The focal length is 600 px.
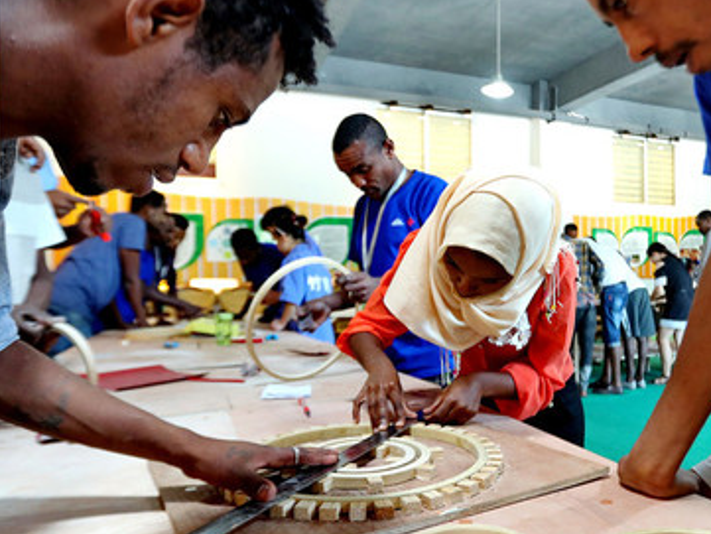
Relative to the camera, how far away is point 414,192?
337 centimetres

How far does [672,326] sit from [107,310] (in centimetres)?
684

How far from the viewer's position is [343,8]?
7.33 metres

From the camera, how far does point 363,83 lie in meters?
10.8

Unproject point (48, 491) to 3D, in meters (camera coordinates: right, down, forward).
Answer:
(-0.70, 0.53, 1.53)

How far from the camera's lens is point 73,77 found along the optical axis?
0.87m

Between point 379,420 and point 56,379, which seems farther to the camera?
point 379,420

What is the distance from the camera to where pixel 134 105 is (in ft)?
2.99

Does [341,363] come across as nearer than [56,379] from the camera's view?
No

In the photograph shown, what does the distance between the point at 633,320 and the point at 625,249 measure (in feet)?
16.4

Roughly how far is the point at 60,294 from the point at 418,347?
3045 mm

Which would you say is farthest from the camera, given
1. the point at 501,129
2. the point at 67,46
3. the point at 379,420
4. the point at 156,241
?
the point at 501,129

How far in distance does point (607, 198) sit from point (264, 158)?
23.0 ft

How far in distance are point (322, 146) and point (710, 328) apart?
31.1 feet

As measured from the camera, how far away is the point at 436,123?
10.8 metres

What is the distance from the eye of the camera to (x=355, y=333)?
2.44 meters

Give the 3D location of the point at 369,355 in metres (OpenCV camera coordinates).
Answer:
(0.06, 0.34, 2.29)

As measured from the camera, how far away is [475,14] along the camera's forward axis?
28.1ft

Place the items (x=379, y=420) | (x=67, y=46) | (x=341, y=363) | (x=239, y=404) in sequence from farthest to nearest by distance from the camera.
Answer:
(x=341, y=363) → (x=239, y=404) → (x=379, y=420) → (x=67, y=46)

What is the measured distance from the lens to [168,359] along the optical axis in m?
3.77

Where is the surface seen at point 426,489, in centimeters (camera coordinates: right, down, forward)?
(15, 46, 120)

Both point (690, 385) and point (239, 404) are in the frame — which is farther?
point (239, 404)

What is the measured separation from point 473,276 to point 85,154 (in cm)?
133
